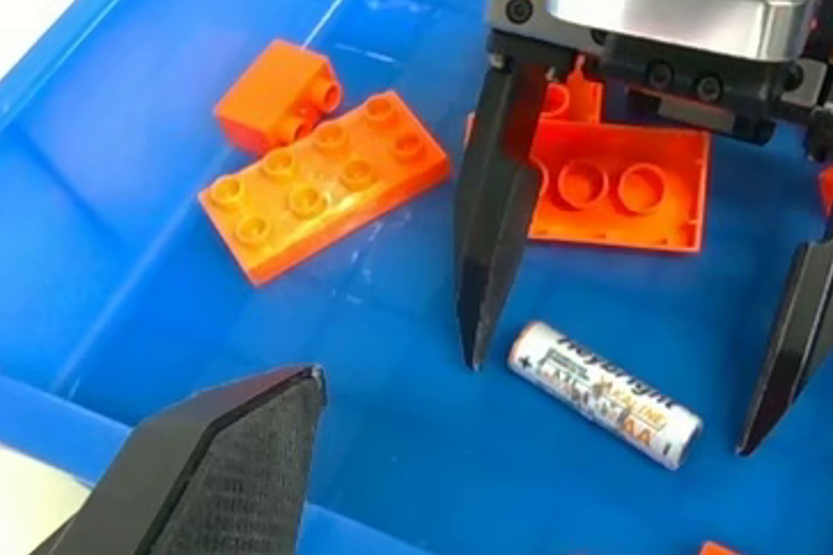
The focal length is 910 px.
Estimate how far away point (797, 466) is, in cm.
20.1
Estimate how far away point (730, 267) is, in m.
0.226
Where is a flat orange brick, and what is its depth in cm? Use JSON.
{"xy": [620, 198], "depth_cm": 22.2}
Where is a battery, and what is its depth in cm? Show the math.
Location: (606, 391)
Edge pixels: (514, 341), (689, 446)
Size in pixels = √((689 − 514)² + (446 − 341)²) = 204 px
Real size ≈ 4.6 cm
Distance = focal length × real size / size in pixels = 910 × 4.6 / 204 = 20.5 cm
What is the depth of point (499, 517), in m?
0.200
